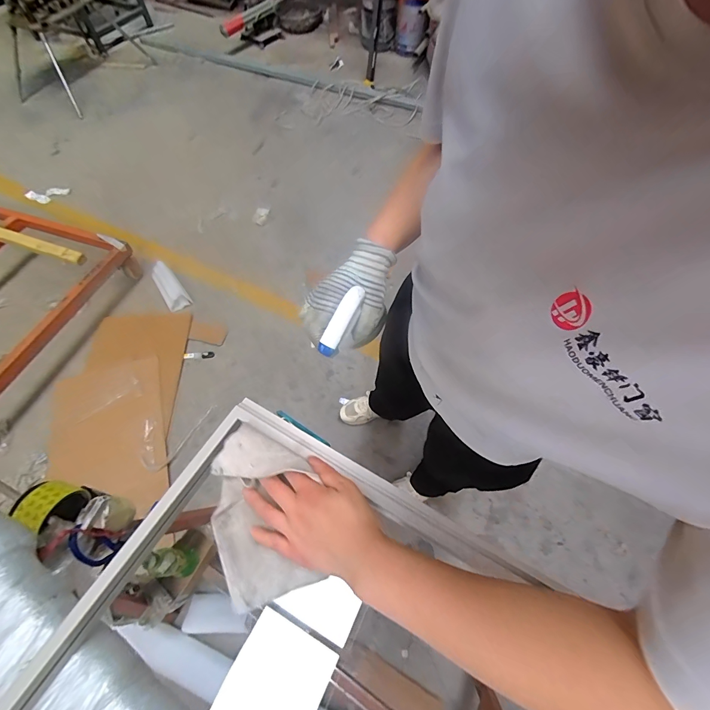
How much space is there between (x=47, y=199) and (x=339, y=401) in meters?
2.079

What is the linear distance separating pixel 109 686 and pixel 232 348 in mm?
1277

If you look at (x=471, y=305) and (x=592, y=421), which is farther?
(x=471, y=305)

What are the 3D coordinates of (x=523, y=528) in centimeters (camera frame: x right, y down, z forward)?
(55.8, 57.3, 114.9)

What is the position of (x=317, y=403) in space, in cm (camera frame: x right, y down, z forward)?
(-15.2, 19.3, 138.9)

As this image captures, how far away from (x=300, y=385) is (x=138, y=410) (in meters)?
0.631

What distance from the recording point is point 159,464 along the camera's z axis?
1251mm

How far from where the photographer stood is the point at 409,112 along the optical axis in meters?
2.322

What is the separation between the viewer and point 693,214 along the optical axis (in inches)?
5.81

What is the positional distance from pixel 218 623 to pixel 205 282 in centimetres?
131.4

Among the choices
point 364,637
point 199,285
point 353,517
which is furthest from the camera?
point 199,285

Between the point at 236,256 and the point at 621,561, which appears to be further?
the point at 236,256

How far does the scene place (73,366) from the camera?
58.09 inches

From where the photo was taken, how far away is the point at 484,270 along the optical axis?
25.4 cm

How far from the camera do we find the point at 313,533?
325mm

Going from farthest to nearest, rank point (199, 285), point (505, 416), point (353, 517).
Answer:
point (199, 285) > point (353, 517) > point (505, 416)

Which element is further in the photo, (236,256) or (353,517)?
(236,256)

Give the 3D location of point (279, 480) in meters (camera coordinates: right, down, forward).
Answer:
(-0.077, 0.129, 0.356)

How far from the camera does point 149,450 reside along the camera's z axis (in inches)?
50.22

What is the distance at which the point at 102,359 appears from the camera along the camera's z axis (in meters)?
1.364

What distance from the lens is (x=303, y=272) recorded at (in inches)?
67.89

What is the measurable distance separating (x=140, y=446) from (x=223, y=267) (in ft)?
2.873

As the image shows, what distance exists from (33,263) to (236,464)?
201.5cm
